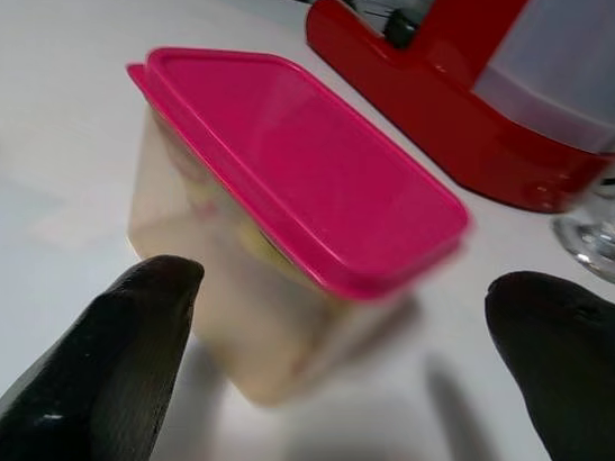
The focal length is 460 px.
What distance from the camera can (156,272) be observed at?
9.0cm

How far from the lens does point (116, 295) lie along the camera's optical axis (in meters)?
0.076

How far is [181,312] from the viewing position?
0.297 ft

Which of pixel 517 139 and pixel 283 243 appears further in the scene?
pixel 517 139

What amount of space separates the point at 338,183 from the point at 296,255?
0.094 ft

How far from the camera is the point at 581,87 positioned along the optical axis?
0.901ft

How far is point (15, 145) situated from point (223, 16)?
0.841ft

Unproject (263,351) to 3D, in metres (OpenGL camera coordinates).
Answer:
(-0.013, -0.036, -0.133)

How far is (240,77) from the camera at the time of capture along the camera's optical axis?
0.478ft

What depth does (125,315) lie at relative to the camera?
0.229 ft

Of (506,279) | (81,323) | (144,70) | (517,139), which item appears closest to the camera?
(81,323)

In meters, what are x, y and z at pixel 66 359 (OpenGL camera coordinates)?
(-0.032, -0.017, -0.061)

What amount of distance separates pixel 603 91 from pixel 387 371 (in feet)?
0.754

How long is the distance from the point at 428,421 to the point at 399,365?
22 millimetres

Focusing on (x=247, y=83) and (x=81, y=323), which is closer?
(x=81, y=323)

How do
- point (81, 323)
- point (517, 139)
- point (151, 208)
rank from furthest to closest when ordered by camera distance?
point (517, 139), point (151, 208), point (81, 323)

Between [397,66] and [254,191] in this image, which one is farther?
[397,66]

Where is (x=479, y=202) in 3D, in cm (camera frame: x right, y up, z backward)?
(12.0, 1.9, -31.6)

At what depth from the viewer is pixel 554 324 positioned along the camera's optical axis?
76 millimetres

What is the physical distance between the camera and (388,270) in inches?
4.00

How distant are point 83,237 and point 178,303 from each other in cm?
9.1

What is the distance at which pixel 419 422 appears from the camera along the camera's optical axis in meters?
0.158

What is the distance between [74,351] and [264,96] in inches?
4.00
